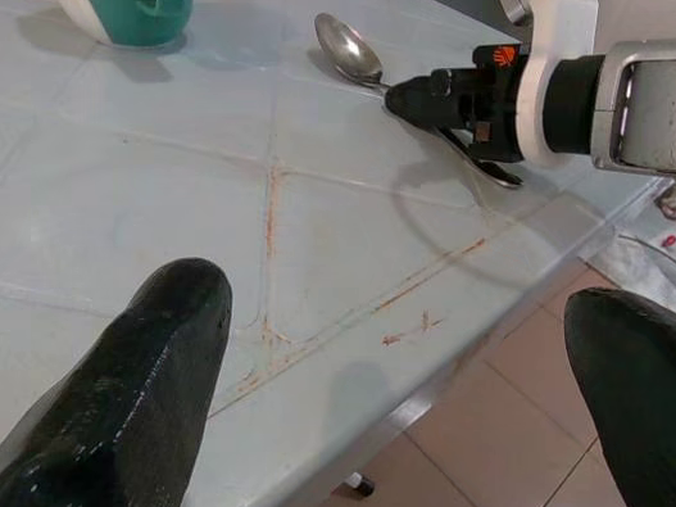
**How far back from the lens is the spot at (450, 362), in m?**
Maybe 0.191 m.

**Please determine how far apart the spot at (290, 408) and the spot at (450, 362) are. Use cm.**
It comes to 6.5 cm.

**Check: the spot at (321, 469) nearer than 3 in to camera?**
Nope

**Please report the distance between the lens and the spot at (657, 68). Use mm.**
I'd estimate 203 mm.

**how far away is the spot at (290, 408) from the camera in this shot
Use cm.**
It's roughly 16.0 cm from the lens.

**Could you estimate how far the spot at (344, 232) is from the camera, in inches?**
The camera is 9.0 in from the spot at (344, 232).

